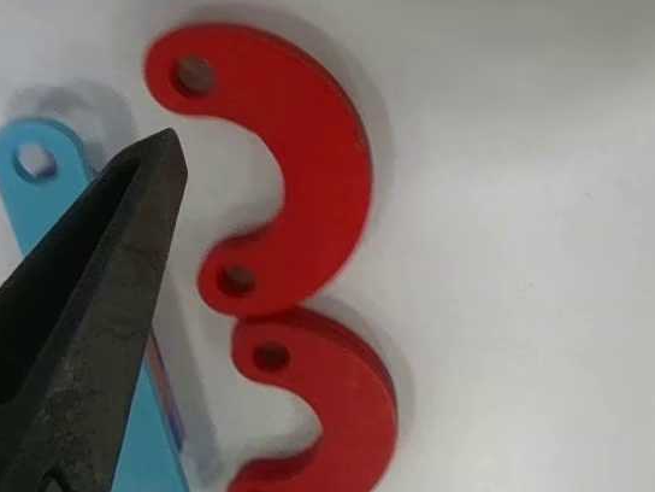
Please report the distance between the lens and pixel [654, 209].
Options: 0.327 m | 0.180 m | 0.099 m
0.180 m
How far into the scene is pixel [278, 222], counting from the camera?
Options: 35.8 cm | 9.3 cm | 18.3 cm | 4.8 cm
18.3 cm
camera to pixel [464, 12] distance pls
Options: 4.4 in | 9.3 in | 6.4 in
6.4 in
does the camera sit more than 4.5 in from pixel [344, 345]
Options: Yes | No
Yes
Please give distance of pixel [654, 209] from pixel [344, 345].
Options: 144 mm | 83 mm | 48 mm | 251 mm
83 mm
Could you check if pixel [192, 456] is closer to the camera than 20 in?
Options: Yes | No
Yes
